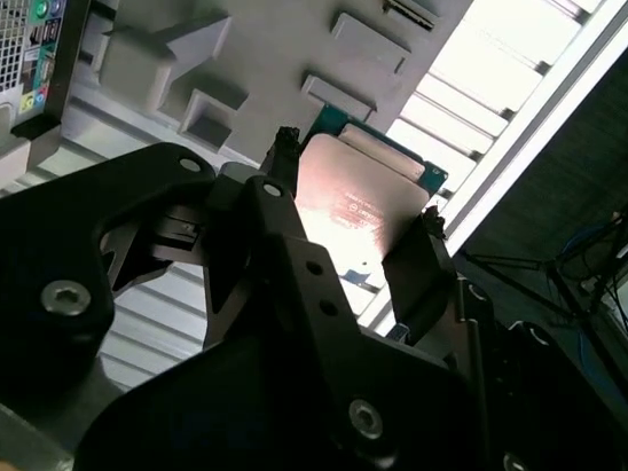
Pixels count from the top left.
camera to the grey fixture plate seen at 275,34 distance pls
Approximately 0.33 metres
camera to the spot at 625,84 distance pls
Approximately 1.11 metres
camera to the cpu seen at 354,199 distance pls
Approximately 0.14 metres
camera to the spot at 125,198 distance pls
Approximately 0.09 metres
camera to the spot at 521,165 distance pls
Approximately 0.37 metres
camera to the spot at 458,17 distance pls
Approximately 0.31 metres
